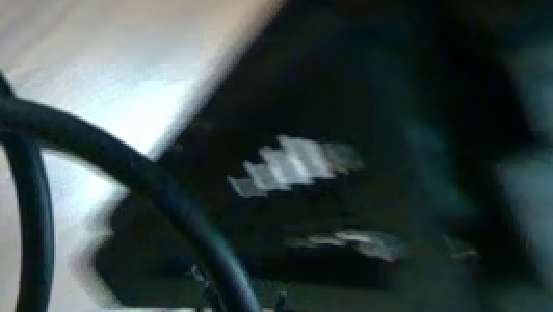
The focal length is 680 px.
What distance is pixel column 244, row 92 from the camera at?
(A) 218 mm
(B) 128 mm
B

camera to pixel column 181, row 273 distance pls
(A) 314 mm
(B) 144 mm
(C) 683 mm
B

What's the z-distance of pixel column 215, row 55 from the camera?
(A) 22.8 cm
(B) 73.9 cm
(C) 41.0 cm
C

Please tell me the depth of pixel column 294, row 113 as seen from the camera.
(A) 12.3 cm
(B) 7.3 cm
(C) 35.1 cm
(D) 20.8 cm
A

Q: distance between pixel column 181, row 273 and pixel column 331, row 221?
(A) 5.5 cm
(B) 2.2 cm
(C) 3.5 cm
C

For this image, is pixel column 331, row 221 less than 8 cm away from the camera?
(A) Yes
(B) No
B

